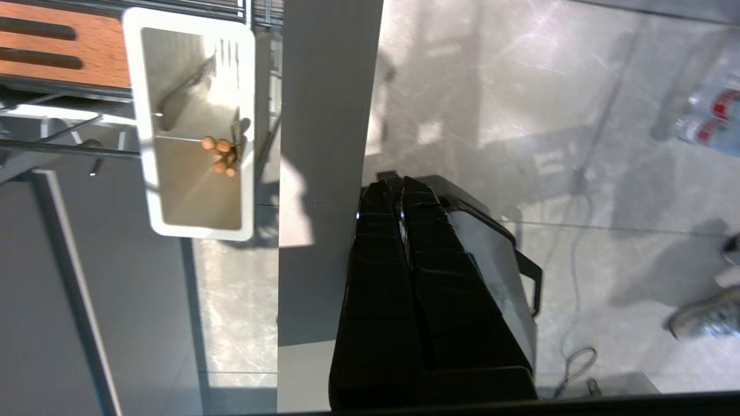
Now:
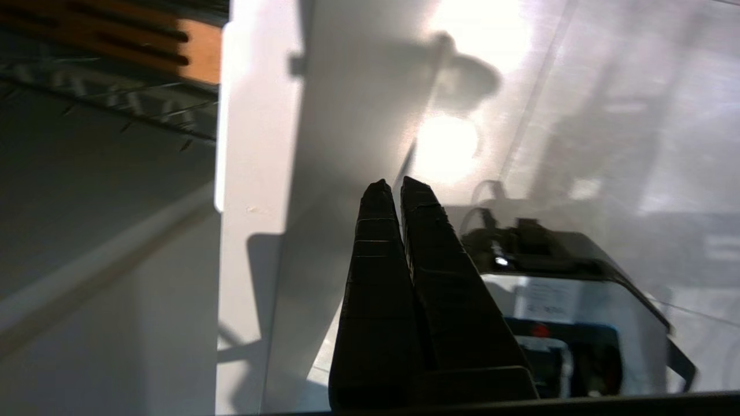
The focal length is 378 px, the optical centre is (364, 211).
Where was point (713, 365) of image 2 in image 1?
[561, 264]
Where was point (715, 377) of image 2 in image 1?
[565, 274]
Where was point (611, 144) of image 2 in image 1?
[440, 86]
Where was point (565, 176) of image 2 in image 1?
[409, 124]
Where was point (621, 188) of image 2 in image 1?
[458, 125]
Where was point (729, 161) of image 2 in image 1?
[535, 86]
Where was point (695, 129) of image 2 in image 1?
[504, 62]
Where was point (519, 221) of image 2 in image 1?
[378, 175]
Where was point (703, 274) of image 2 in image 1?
[539, 188]
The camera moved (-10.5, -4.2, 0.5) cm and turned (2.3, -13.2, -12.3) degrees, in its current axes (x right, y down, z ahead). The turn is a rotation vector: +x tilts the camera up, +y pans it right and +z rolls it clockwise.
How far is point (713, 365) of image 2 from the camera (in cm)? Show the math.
Match in image 1: (561, 264)
Lens distortion: too large to triangulate
Estimated depth ≈ 89.9 cm
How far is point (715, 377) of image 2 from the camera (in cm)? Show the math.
Match in image 1: (565, 274)
Lens distortion: too large to triangulate
Estimated depth ≈ 90.8 cm
